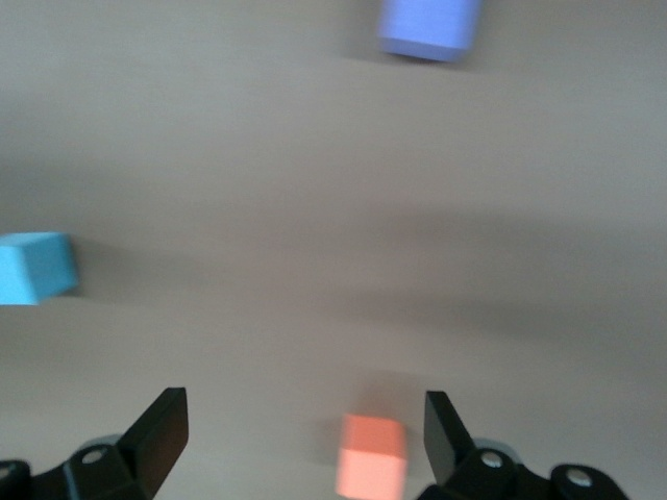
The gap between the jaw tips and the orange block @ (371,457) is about 0.305 m.
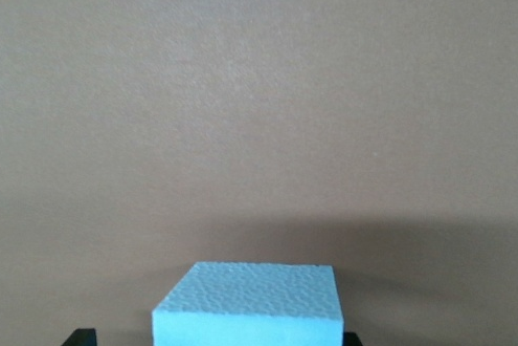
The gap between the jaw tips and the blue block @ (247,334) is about 0.045 m.
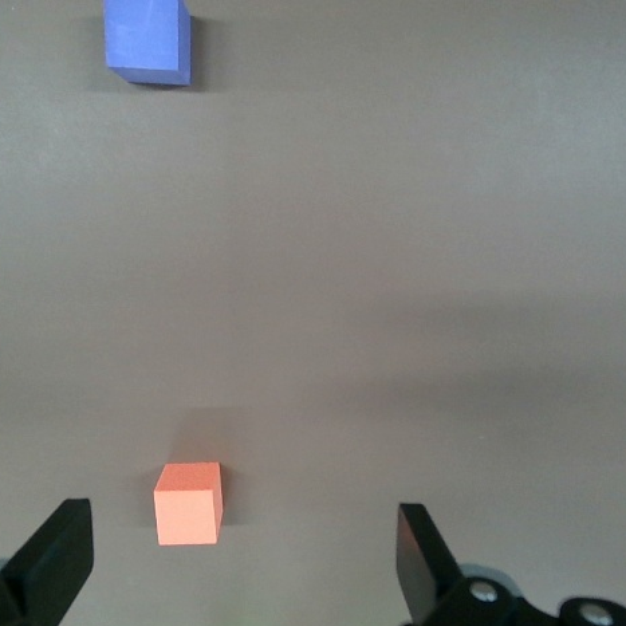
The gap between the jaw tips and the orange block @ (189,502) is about 0.386 m.
